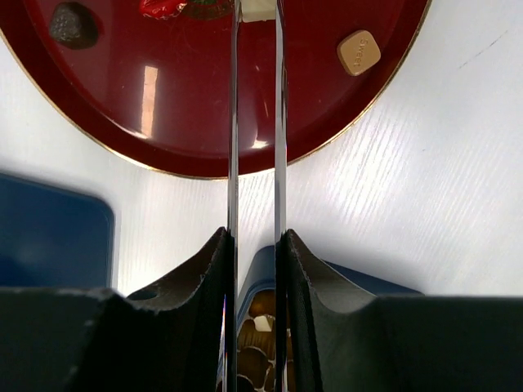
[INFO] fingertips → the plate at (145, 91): 0.17 metres
